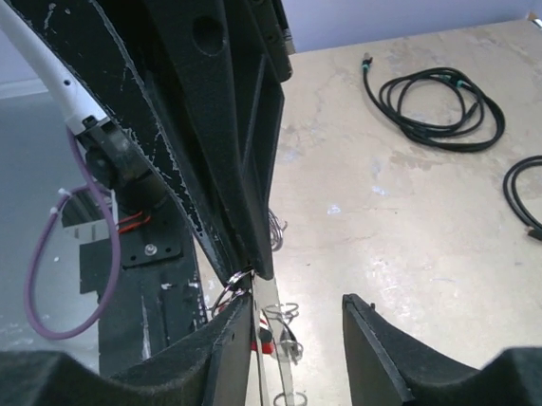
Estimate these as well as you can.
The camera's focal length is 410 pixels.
The point at <491, 294> and the point at <383, 170>: which of them is farther from the lens?
a) the point at <491, 294> b) the point at <383, 170>
=> b
What depth would a depth sensor at the camera report for the point at <346, 239>?
a) 2405 mm b) 504 mm c) 1428 mm d) 849 mm
=> b
Depth reading at the point at <478, 302>?
a) 791 mm b) 447 mm
=> b
Camera distance of the point at <326, 325>?
a) 1656 mm b) 441 mm c) 1065 mm d) 685 mm
=> b
Would the point at <95, 297> be more than 600 mm from the camera in this shot?
a) Yes b) No
=> b
Work out how far the point at <468, 221> is from the camera's viewpoint.
a) 885 mm b) 295 mm c) 511 mm d) 171 mm
=> c
